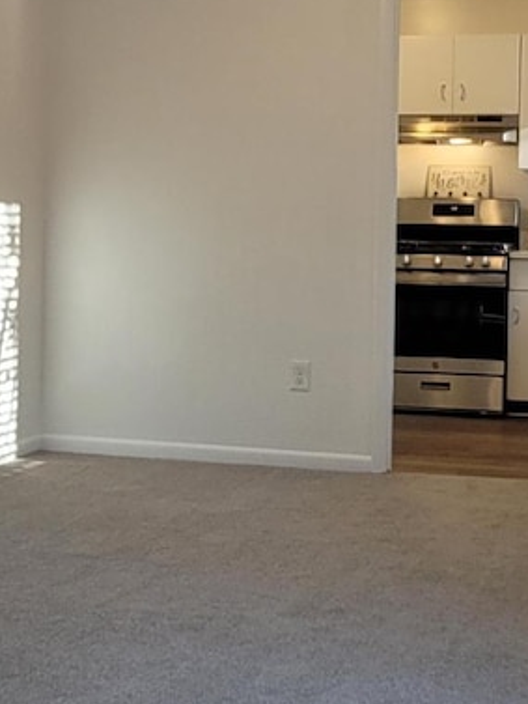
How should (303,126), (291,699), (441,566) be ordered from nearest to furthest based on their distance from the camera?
(291,699)
(441,566)
(303,126)

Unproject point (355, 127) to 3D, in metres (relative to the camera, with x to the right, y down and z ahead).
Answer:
(0.37, -0.91, 4.62)

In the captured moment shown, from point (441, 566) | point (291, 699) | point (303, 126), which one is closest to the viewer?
point (291, 699)

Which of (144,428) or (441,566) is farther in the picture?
(144,428)

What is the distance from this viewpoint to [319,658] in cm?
275

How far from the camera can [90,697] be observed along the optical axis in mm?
2520

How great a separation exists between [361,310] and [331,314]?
0.13 m

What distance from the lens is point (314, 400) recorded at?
4.80 metres

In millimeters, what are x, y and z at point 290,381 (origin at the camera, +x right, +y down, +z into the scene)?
(111, 119, 4823)

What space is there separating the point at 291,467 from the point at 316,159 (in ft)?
4.14

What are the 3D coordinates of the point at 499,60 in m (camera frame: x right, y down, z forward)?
(1.28, -1.59, 6.16)

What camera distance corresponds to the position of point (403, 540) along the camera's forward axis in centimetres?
374

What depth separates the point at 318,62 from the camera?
15.2 ft

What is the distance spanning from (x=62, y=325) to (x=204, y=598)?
2.20 metres

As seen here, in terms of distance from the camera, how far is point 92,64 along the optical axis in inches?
195

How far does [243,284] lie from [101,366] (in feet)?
2.41

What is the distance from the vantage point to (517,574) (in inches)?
133

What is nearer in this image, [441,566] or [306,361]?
[441,566]

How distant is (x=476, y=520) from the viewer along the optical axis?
400 centimetres

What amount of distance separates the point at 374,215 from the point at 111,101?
1.25 metres

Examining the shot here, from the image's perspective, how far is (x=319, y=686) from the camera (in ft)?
8.51

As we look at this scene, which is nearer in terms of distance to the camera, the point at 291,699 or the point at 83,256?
the point at 291,699

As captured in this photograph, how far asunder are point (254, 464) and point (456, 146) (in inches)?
101
